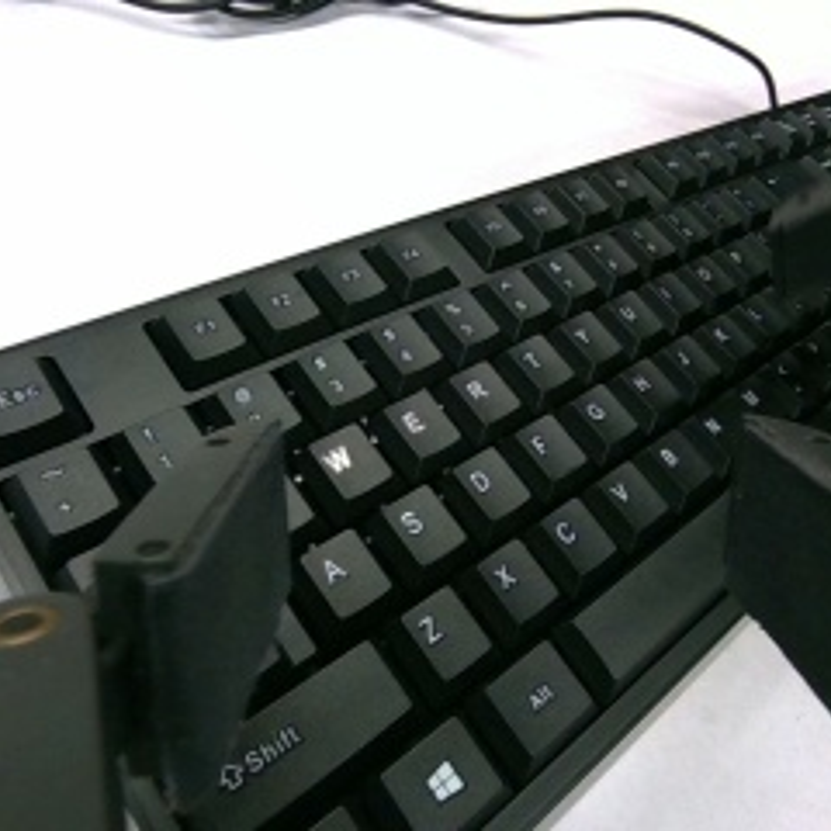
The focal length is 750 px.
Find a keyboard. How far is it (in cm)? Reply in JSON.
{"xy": [507, 361], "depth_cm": 18.1}
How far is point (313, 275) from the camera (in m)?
0.176
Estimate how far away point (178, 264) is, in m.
0.189
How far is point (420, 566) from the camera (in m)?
0.141
